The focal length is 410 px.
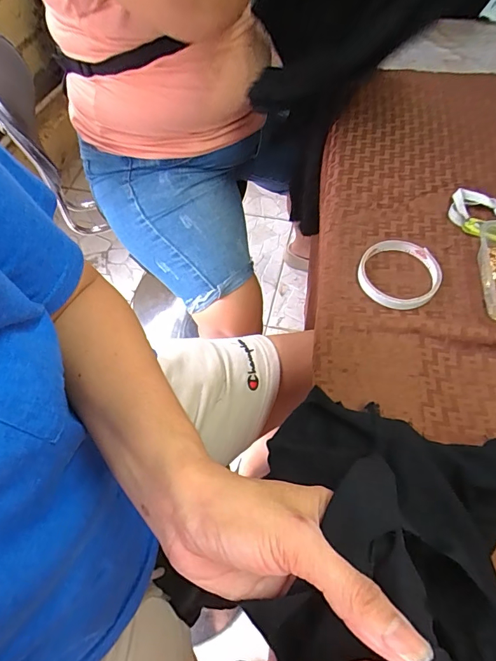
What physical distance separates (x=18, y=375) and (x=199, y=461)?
0.387ft

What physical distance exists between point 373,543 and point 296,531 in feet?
0.14

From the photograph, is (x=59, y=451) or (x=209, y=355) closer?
(x=59, y=451)

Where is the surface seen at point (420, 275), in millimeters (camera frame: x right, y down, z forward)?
(189, -60, 450)

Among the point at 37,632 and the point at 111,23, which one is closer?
the point at 37,632

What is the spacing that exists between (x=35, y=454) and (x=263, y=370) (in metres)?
0.34

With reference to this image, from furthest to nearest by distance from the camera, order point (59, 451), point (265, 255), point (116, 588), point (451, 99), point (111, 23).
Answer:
point (265, 255), point (451, 99), point (111, 23), point (116, 588), point (59, 451)

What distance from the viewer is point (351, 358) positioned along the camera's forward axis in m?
0.40

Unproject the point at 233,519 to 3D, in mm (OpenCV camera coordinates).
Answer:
(-7, 89, 193)

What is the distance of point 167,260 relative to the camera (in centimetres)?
68.7

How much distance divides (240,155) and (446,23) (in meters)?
0.43

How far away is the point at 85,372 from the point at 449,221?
435 millimetres

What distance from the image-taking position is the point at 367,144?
22.33 inches

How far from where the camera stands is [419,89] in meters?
0.63

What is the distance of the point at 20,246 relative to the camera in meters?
0.26

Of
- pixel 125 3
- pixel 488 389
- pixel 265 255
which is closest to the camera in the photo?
pixel 488 389

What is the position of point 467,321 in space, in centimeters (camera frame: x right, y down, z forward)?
(22.4, -0.9, 41.7)

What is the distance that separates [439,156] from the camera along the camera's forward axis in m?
0.55

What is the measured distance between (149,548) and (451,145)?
24.19 inches

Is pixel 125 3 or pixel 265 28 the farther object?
pixel 265 28

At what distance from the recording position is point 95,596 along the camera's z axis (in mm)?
332

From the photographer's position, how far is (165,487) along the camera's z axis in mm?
217

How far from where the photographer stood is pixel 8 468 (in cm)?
23.4
